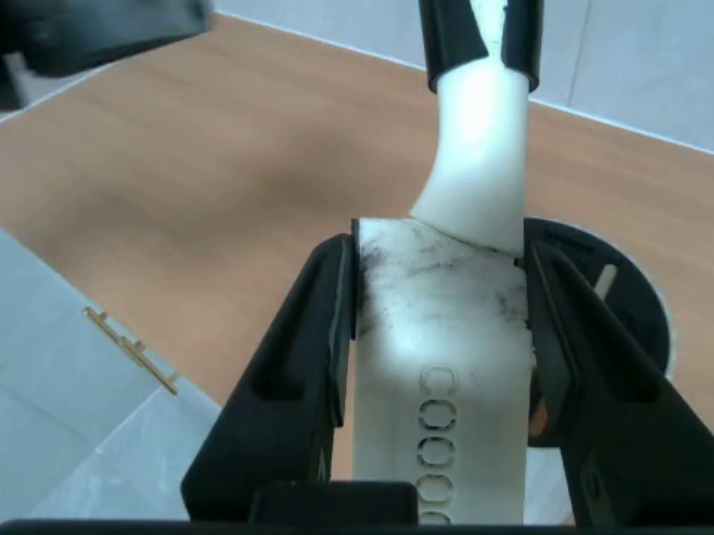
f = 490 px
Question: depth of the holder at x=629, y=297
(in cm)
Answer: 26.4 cm

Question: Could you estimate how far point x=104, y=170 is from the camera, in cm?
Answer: 80.4 cm

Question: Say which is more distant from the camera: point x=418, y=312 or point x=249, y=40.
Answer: point x=249, y=40

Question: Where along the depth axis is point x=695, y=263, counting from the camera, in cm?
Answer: 50.6 cm

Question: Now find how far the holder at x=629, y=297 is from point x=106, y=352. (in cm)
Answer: 119.6 cm

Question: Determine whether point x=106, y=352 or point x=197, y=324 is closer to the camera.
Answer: point x=197, y=324

